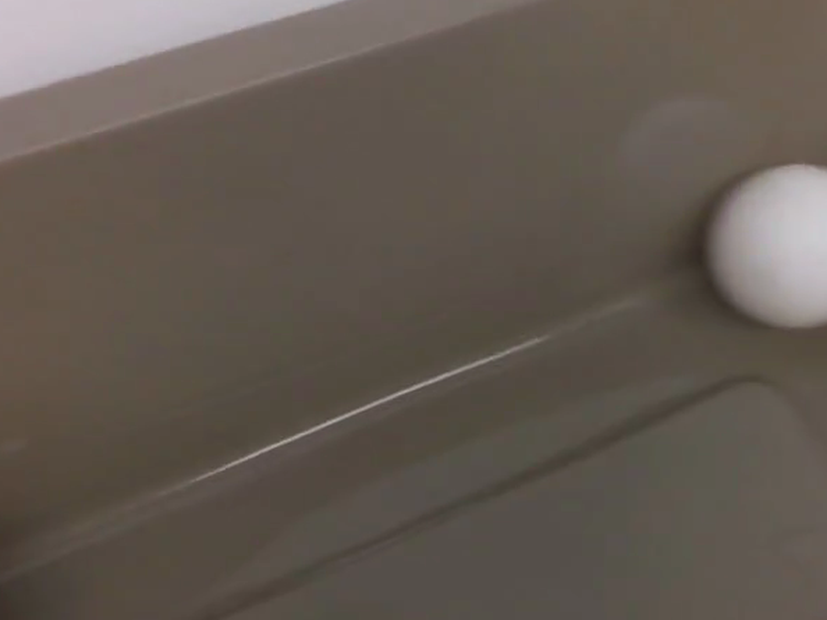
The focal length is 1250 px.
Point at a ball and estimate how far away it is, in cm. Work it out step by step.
Position in the image: (798, 231)
Endpoints: (797, 165), (797, 328)
Span in the image = 328 - 165 = 163 px
Actual span ≈ 4.1 cm
Distance from the camera = focal length × actual span / span in the image = 1250 × 4.1 / 163 = 31.4 cm
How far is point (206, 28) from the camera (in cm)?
24.1
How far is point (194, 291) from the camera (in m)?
0.250
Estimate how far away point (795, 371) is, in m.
0.333
